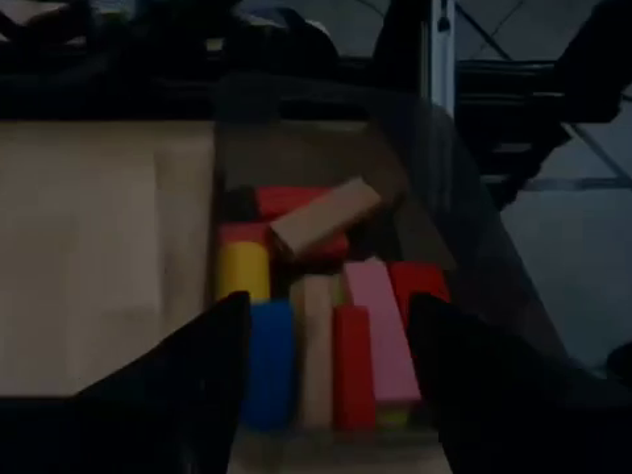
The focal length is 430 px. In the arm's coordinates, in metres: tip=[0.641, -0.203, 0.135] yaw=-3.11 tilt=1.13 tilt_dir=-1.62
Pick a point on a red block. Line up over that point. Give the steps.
Red block: at (353, 407)
Spot straight below the gripper: (288, 425)
Error right in the picture ≈ 0.024 m
Error up in the picture ≈ 0.005 m
Picture right, in the arm's axes = (cos(yaw), sin(yaw)) = (cos(-3.11), sin(-3.11)) = (-1.000, -0.032)
Picture up, in the arm's axes = (-sin(yaw), cos(yaw)) = (0.032, -1.000)
Move = error right * picture right + error up * picture up = 0.024 * (-1.000, -0.032) + 0.005 * (0.032, -1.000) = (-0.024, -0.006) m
New position = tip + move = (0.641, -0.203) + (-0.024, -0.006) = (0.617, -0.209) m
Distance to move = sqrt((-0.024)^2 + (-0.006)^2) = 0.025 m
Lined up already (within 0.02 m)? 0.025 >= 0.02, so no
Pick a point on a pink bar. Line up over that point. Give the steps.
Pink bar: at (368, 282)
Spot straight below the gripper: (288, 425)
Error right in the picture ≈ 0.036 m
Error up in the picture ≈ 0.067 m
Picture right, in the arm's axes = (cos(yaw), sin(yaw)) = (cos(-3.11), sin(-3.11)) = (-1.000, -0.032)
Picture up, in the arm's axes = (-sin(yaw), cos(yaw)) = (0.032, -1.000)
Move = error right * picture right + error up * picture up = 0.036 * (-1.000, -0.032) + 0.067 * (0.032, -1.000) = (-0.034, -0.068) m
New position = tip + move = (0.641, -0.203) + (-0.034, -0.068) = (0.607, -0.271) m
Distance to move = sqrt((-0.034)^2 + (-0.068)^2) = 0.076 m
Lined up already (within 0.02 m)? 0.076 >= 0.02, so no
